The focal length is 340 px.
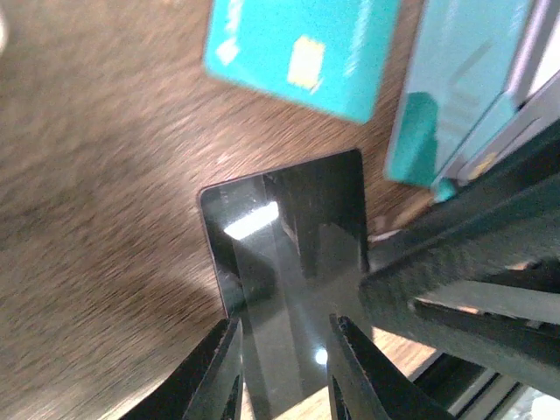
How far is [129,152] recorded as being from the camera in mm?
76

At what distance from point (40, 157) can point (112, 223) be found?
19 mm

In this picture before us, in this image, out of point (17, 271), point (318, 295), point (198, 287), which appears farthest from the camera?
point (318, 295)

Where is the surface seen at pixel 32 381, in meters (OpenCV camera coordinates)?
(-0.058, 0.039, 0.078)

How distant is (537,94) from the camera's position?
0.488 ft

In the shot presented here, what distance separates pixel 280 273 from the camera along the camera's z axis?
105mm

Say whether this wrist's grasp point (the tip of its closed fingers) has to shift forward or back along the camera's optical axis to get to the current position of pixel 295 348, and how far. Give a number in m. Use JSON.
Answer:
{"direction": "forward", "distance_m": 0.022}

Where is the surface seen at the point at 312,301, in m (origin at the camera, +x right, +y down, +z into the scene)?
(0.010, 0.030, 0.115)

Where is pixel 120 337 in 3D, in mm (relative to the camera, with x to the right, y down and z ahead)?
(-41, 31, 86)

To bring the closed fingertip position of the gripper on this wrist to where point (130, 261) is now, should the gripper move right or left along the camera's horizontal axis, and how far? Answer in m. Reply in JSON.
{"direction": "left", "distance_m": 0.037}

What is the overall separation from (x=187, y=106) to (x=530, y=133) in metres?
0.15

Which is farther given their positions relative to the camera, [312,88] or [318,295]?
[318,295]

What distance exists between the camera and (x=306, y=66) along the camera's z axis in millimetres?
92

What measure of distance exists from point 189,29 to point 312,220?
0.200 ft

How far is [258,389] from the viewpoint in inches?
4.46

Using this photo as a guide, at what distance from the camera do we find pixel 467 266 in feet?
0.26

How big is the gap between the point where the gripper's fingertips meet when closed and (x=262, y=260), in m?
0.02

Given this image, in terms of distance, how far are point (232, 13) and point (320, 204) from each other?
0.186 ft

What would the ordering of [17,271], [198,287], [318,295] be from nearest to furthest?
[17,271]
[198,287]
[318,295]

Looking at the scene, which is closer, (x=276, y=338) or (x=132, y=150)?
(x=132, y=150)

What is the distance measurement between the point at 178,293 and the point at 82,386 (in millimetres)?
32

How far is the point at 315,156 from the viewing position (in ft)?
0.33

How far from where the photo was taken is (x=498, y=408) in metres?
0.21

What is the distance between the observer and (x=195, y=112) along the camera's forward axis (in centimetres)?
8.1

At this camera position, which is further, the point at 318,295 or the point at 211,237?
the point at 318,295

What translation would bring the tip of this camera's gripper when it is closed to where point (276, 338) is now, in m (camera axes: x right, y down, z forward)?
(-0.003, 0.006, 0.016)

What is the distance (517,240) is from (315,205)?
53 millimetres
